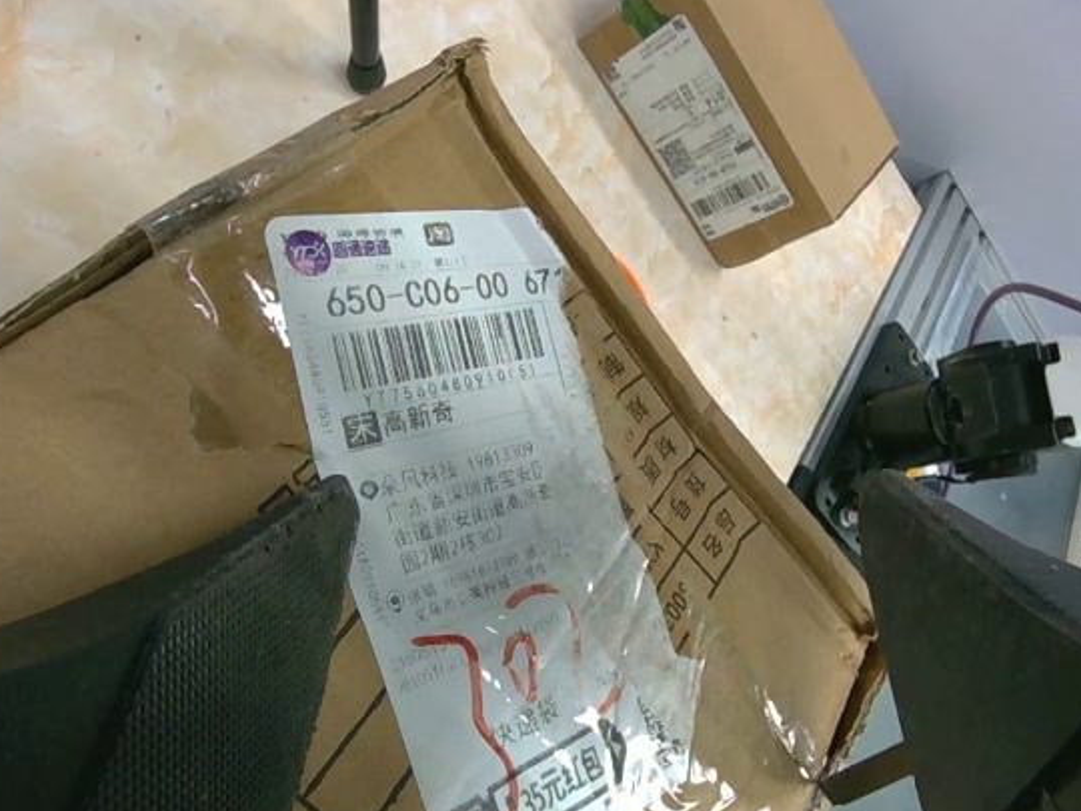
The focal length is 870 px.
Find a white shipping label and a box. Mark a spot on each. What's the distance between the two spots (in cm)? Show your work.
White shipping label: at (673, 95), depth ≈ 52.9 cm
Box: at (721, 59), depth ≈ 49.5 cm
Gap in the image plane ≈ 2.7 cm
Depth gap = 52.9 - 49.5 = 3.4 cm
Straight-line distance = √(gap in the image plane² + depth gap²) = √(2.7² + 3.4²) = 4.3 cm
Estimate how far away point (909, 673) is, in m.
0.124
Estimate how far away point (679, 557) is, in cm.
19.9
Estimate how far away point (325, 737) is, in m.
0.135
